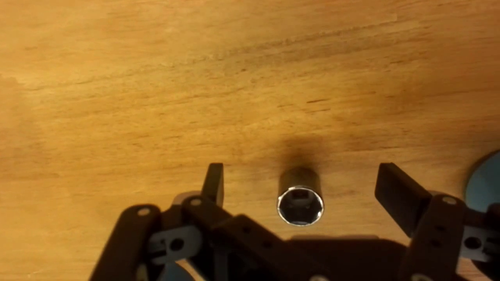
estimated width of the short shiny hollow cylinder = 2.4 cm
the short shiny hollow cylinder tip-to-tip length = 3.7 cm
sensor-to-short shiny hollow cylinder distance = 16.7 cm
